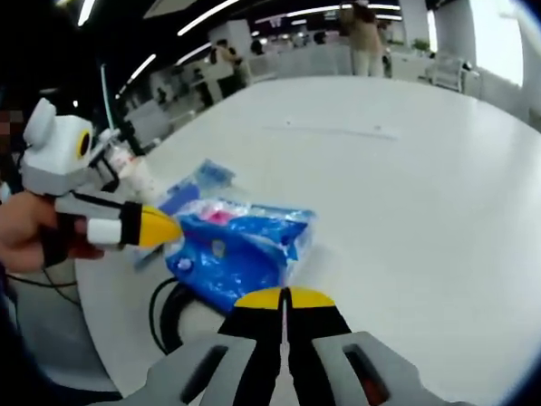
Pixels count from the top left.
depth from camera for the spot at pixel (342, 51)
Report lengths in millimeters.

Around 698 millimeters.

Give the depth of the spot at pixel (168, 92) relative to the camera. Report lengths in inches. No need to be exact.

Around 130 inches.

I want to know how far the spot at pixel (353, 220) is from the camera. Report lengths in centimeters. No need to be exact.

Around 19 centimeters.

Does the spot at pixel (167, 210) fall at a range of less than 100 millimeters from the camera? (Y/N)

N.

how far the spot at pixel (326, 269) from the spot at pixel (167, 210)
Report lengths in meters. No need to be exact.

Around 0.25 meters.

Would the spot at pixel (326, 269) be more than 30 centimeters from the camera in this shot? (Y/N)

N.

